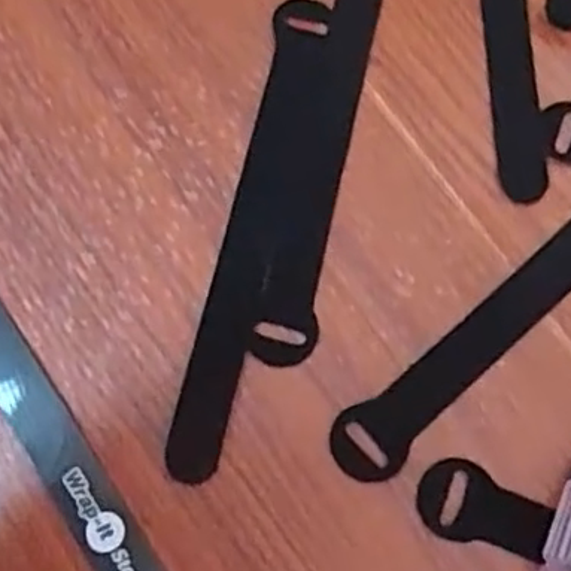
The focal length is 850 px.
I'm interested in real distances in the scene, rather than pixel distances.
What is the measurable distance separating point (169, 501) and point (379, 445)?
76 mm

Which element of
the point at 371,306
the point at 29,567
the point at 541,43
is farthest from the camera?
the point at 541,43

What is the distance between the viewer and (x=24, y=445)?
30.1 cm

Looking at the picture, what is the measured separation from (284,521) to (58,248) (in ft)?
0.433

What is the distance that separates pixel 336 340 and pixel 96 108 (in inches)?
5.35

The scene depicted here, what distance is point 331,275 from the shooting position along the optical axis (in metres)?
0.322

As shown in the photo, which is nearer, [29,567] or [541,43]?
[29,567]

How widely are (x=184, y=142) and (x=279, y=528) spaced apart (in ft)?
0.499

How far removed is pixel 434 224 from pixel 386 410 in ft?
0.248

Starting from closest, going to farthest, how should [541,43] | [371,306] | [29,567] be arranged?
[29,567] → [371,306] → [541,43]

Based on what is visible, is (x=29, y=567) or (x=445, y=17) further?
(x=445, y=17)

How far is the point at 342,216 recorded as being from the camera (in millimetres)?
327

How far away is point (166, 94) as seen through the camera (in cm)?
34.3

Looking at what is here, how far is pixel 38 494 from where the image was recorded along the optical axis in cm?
29.6

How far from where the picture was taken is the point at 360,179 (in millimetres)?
333

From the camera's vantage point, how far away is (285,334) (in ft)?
1.026

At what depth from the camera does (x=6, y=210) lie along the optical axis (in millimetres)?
327

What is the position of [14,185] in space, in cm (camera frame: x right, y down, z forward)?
(-10.7, -4.0, 33.1)

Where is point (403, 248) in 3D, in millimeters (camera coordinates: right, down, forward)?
(45, -15, 325)

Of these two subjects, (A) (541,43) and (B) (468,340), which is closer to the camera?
(B) (468,340)

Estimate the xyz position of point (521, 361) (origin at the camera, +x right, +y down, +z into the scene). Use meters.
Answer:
(0.086, 0.028, 0.311)

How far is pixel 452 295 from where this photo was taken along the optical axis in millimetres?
320
